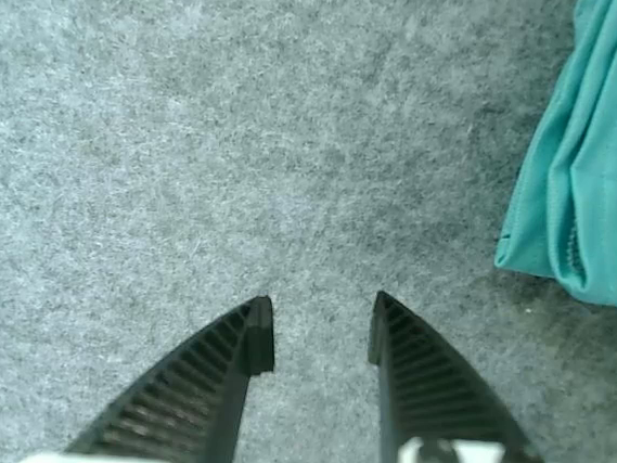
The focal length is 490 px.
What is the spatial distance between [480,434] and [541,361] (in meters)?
0.12

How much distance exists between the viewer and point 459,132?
17.3 cm

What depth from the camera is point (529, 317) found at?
0.607ft

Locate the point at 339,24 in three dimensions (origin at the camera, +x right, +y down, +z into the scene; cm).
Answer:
(1.1, -7.1, 16.7)

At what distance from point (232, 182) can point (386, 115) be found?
0.197 feet

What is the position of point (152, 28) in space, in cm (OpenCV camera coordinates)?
(-5.4, -7.0, 16.9)

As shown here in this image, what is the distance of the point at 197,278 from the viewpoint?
0.607ft

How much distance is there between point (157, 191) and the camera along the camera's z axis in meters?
0.18

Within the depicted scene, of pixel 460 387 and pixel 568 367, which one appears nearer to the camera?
pixel 460 387

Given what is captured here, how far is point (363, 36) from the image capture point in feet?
0.55

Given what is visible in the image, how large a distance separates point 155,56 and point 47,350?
12.1 centimetres

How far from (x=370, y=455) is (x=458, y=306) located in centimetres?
6.9

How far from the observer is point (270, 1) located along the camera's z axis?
166mm

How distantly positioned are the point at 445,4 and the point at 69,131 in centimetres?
13.8

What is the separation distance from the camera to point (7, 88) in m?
0.17

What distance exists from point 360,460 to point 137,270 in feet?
0.38

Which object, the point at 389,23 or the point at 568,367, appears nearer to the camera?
the point at 389,23

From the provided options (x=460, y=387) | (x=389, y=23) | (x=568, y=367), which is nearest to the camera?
(x=460, y=387)

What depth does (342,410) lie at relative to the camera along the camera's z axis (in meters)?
0.19

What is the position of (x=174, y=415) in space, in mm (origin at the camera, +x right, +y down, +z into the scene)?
(-24, 33, 88)

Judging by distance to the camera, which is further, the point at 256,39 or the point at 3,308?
the point at 3,308

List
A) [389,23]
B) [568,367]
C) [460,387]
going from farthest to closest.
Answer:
[568,367] > [389,23] > [460,387]

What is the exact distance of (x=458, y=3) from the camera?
0.17 m
